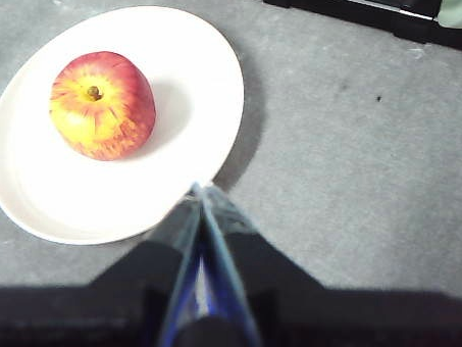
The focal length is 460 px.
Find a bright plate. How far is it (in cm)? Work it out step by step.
Position in the image: (64, 196)
Edges: (4, 211), (222, 37)
Apparent span = √((222 − 4)² + (211 − 37)²) = 279 px
Real span ≈ 19.7 cm
Depth = focal length × real span ÷ apparent span = 460 × 19.7 ÷ 279 = 32.5 cm
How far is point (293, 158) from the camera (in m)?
0.31
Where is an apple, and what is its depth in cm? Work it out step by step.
Position in the image: (103, 112)
Edges: (64, 67), (141, 144)
Apparent span = √((141 − 64)² + (144 − 67)²) = 109 px
Real span ≈ 7.2 cm
Depth = focal length × real span ÷ apparent span = 460 × 7.2 ÷ 109 = 30.4 cm
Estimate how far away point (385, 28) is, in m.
0.34
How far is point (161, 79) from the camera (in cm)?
36.9
